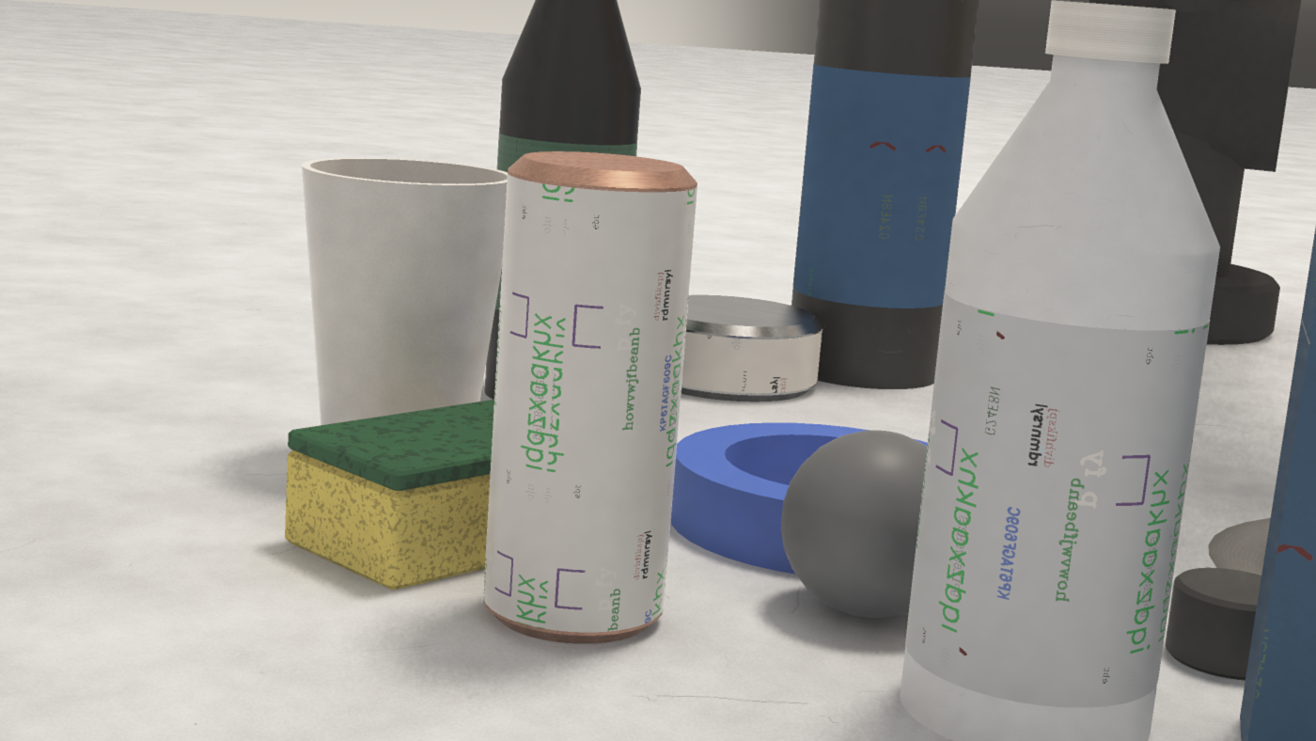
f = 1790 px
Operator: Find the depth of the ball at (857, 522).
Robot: The camera depth at the ball at (857, 522) is 517 millimeters.
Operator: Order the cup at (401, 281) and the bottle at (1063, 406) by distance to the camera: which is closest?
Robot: In the depth comparison of the cup at (401, 281) and the bottle at (1063, 406), the closer one is the bottle.
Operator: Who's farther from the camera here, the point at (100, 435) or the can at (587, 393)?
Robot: Out of the point at (100, 435) and the can at (587, 393), the one further from the camera is the point at (100, 435).
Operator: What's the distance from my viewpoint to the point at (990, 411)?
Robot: From where the picture was taken, the point at (990, 411) is about 441 millimeters away.
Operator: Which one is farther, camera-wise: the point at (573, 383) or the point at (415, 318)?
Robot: Of the point at (573, 383) and the point at (415, 318), the one sitting further away is the point at (415, 318).
